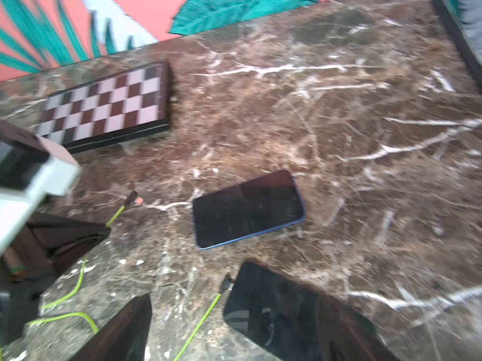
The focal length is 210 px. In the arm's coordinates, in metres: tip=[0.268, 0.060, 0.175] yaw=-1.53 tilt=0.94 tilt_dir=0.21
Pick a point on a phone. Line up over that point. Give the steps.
Phone: at (251, 209)
Spot straight below the gripper: (263, 301)
Gap right in the picture: about -0.010 m
Gap up in the picture: about 0.102 m
Picture right, in the arm's axes = (cos(yaw), sin(yaw)) = (cos(-1.53), sin(-1.53)) = (0.041, -0.999)
Picture up, in the arm's axes = (-sin(yaw), cos(yaw)) = (0.999, 0.041)
Move = gap right * picture right + gap up * picture up = -0.010 * (0.041, -0.999) + 0.102 * (0.999, 0.041) = (0.101, 0.014) m
Goal = tip + move = (0.268, 0.060) + (0.101, 0.014) = (0.369, 0.074) m
Distance to move = sqrt(0.101^2 + 0.014^2) = 0.102 m
Lined up before the move (within 0.02 m)? 0.102 >= 0.02, so no
